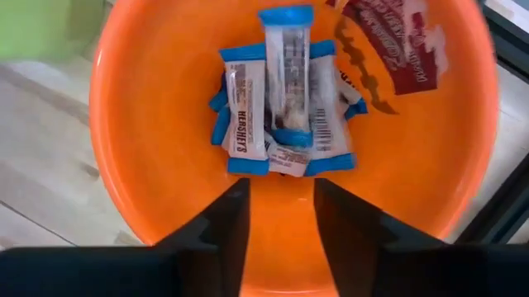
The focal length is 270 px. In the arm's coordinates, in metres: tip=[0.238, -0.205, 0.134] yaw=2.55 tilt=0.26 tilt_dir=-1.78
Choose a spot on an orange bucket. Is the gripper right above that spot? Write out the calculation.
Orange bucket: at (423, 135)
Going straight down, the gripper lands at: (290, 157)
Gap right in the image ≈ 0.069 m
Gap up in the image ≈ 0.021 m
Image right, in the arm's axes = (cos(yaw), sin(yaw)) = (cos(2.55), sin(2.55)) = (-0.830, 0.558)
Image up, in the arm's axes = (-sin(yaw), cos(yaw)) = (-0.558, -0.830)
Move = gap right · image right + gap up · image up = 0.069 · (-0.830, 0.558) + 0.021 · (-0.558, -0.830) = (-0.069, 0.021) m
Goal = tip + move = (0.238, -0.205) + (-0.069, 0.021) = (0.169, -0.184) m
Length of the move = √((-0.069)² + 0.021²) = 0.072 m
Lined up (within 0.02 m)? 0.072 ≥ 0.02, so no
